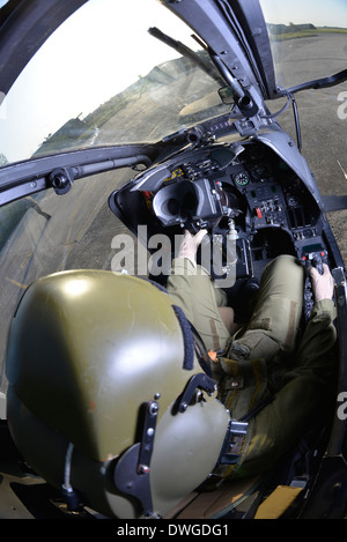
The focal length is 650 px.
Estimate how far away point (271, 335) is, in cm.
221.2
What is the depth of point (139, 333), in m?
1.587
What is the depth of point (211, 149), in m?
2.630
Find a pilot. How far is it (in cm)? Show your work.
Position in the image: (263, 353)
Endpoints: (205, 230), (293, 445)
Apparent span = sqrt((293 - 205)**2 + (445 - 230)**2) = 232 px
Actual span ~ 75.0 cm
Depth = focal length * actual span / apparent span = 650 * 75.0 / 232 = 210.1 cm
